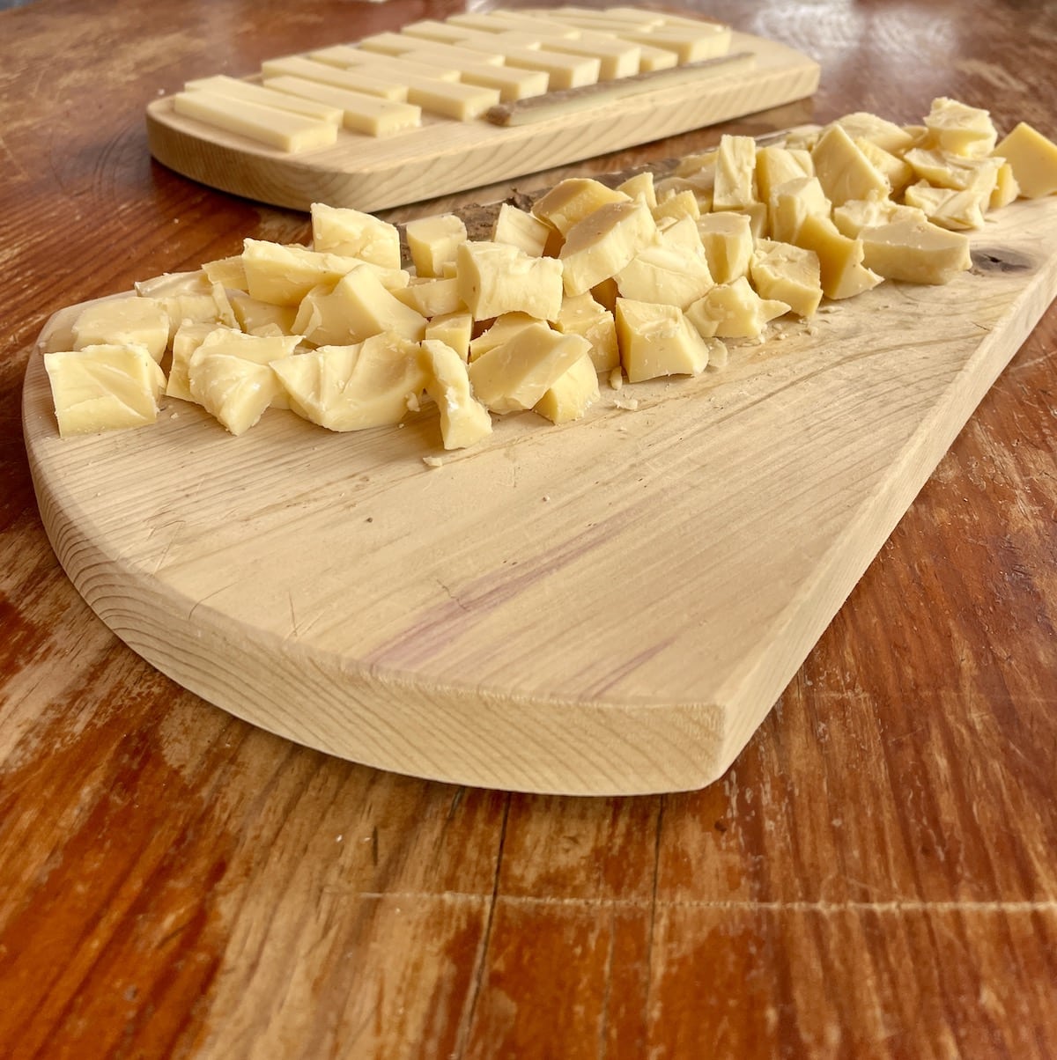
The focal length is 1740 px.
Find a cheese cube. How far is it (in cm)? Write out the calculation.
Pixel: (104, 387)
Endpoints: (51, 391), (165, 383)
Size in pixels = √((165 - 51)² + (391 - 383)²) = 114 px
True size ≈ 2.8 cm
Distance = focal length · true size / size in pixels = 1740 · 2.8 / 114 = 42.7 cm
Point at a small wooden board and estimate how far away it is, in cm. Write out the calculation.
Pixel: (469, 144)
Endpoints: (167, 165), (814, 86)
Size in pixels = √((814 - 167)² + (165 - 86)²) = 652 px
True size ≈ 21.8 cm
Distance = focal length · true size / size in pixels = 1740 · 21.8 / 652 = 58.2 cm
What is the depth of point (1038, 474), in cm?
44.7
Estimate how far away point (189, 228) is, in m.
0.558
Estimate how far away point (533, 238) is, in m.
0.468
